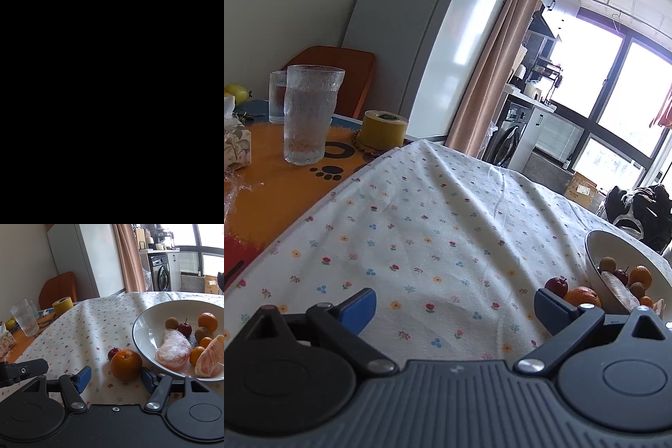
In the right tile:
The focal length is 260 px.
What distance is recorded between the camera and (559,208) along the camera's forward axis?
18.11 inches

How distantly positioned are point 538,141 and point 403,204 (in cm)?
277.1

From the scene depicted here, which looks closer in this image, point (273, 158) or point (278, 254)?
point (278, 254)

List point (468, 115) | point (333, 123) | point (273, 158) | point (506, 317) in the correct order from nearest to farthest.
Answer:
1. point (506, 317)
2. point (273, 158)
3. point (333, 123)
4. point (468, 115)

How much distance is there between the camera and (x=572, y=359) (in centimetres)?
5.6

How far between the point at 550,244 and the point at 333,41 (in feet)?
4.033

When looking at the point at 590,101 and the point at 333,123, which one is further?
the point at 590,101

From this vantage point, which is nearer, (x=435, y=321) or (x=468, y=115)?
(x=435, y=321)

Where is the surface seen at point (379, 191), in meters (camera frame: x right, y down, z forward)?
(-0.077, -0.037, 0.282)

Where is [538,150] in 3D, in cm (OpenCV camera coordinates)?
(101.4, -83.4, 271.1)

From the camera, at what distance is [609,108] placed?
2116 mm

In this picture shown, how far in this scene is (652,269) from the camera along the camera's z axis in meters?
0.314

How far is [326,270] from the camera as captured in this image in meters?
0.175

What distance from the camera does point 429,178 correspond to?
0.358m

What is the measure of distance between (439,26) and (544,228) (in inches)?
30.68

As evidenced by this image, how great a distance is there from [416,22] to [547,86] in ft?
7.048

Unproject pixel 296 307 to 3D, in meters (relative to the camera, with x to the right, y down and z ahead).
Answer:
(-0.100, 0.054, 0.141)

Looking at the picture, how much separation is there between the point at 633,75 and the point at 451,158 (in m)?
2.733

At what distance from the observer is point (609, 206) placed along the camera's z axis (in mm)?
1120

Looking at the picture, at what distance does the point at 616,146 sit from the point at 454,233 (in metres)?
2.758

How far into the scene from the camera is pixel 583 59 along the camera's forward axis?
2.080 meters

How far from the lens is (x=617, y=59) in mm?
1827

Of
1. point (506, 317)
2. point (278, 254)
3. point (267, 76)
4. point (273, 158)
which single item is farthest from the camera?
point (267, 76)
